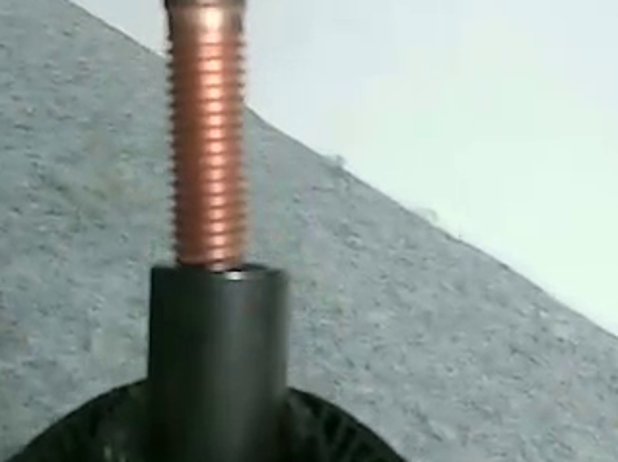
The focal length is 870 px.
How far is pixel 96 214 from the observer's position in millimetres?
390

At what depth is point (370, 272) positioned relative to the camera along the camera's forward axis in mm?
434

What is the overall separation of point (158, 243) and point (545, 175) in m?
0.212

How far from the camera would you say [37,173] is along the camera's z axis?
401 millimetres

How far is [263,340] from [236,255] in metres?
0.012

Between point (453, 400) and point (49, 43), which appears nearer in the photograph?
point (453, 400)

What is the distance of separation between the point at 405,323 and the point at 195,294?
0.298 meters

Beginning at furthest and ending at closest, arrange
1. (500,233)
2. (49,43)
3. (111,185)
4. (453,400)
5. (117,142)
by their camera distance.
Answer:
(49,43) → (500,233) → (117,142) → (111,185) → (453,400)

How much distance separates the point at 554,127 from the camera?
1.514ft

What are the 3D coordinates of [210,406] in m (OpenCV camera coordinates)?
(-0.013, 0.023, 0.115)

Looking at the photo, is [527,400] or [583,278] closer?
[527,400]

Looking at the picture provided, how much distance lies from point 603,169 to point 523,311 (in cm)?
8.3

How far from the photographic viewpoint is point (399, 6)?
487 millimetres

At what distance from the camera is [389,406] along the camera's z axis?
349 mm

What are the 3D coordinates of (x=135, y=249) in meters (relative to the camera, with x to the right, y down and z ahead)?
(-0.075, 0.008, 0.377)

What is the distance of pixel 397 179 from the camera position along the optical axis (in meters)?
0.515

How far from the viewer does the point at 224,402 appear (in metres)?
0.115

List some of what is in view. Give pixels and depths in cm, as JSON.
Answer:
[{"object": "black sleeve", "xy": [216, 400], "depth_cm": 11.5}]
